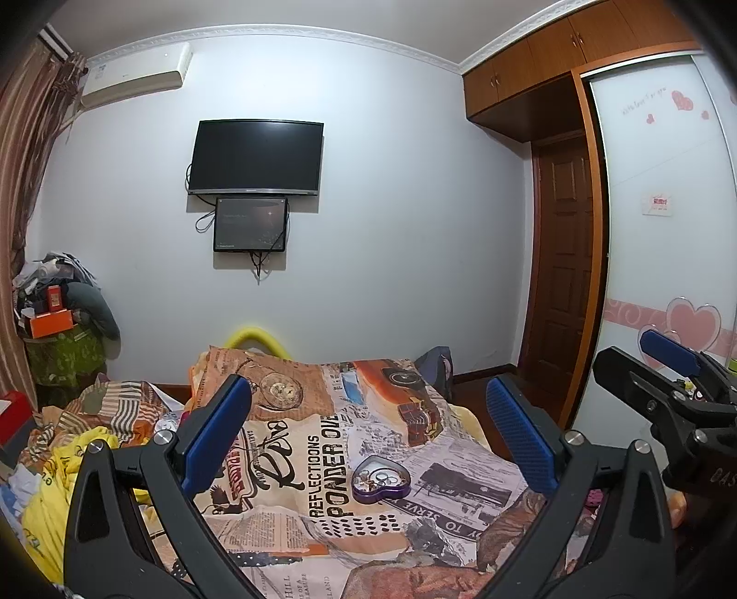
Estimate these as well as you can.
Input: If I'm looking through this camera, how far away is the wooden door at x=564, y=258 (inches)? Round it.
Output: Around 68 inches
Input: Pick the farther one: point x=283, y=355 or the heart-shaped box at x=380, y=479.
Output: Point x=283, y=355
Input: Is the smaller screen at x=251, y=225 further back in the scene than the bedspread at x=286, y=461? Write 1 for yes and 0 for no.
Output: 1
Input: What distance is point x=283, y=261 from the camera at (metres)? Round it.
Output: Around 1.53 metres
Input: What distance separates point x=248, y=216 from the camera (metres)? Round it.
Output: Around 1.35 metres
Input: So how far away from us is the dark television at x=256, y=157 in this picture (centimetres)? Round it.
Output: Around 131 centimetres
